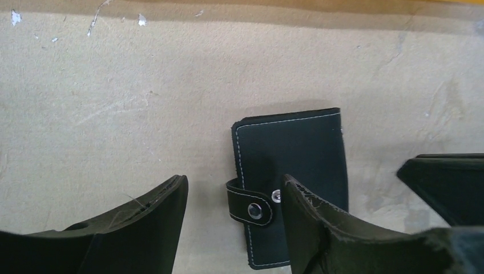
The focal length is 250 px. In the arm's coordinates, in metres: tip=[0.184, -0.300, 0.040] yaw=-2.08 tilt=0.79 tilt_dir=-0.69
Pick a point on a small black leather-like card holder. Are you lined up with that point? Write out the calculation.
Small black leather-like card holder: at (286, 144)
Going straight down, the gripper lands at: (227, 172)
Gap right in the image ≈ 0.038 m
Gap up in the image ≈ 0.021 m
Image right, in the arm's axes = (cos(yaw), sin(yaw)) = (cos(-2.08), sin(-2.08)) = (-0.487, -0.873)
Image up, in the arm's axes = (-sin(yaw), cos(yaw)) = (0.873, -0.487)
Move = gap right × image right + gap up × image up = 0.038 × (-0.487, -0.873) + 0.021 × (0.873, -0.487) = (0.000, -0.043) m
Goal = tip + move = (0.184, -0.300) + (0.000, -0.043) = (0.184, -0.343) m
Length of the move = √(0.000² + (-0.043)²) = 0.043 m
Lined up (within 0.02 m)? 0.043 ≥ 0.02, so no
